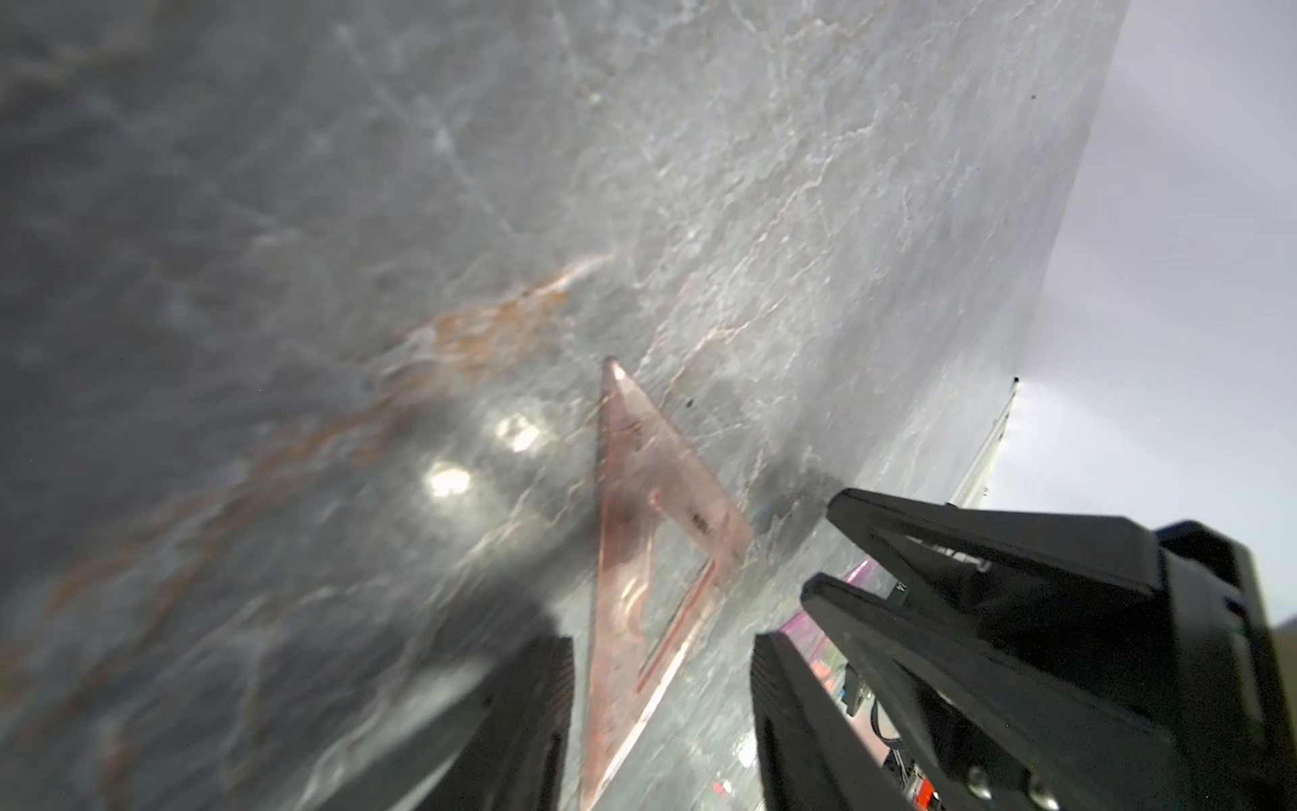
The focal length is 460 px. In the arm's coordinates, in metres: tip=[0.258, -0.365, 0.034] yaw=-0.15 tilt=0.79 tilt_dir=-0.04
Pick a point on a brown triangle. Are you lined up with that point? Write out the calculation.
Brown triangle: pixel (650, 505)
Going straight down, the gripper lands at: (608, 617)
Gap right in the image ≈ 0.013 m
Gap up in the image ≈ 0.023 m
Image right, in the arm's axes = (cos(yaw), sin(yaw)) = (cos(-0.15), sin(-0.15)) = (0.989, -0.149)
Image up, in the arm's axes = (-sin(yaw), cos(yaw)) = (0.149, 0.989)
Move = gap right · image right + gap up · image up = 0.013 · (0.989, -0.149) + 0.023 · (0.149, 0.989) = (0.016, 0.021) m
New position = tip + move = (0.258, -0.365) + (0.016, 0.021) = (0.274, -0.344) m
Length of the move = √(0.016² + 0.021²) = 0.026 m
Lined up (within 0.02 m)? 0.026 ≥ 0.02, so no
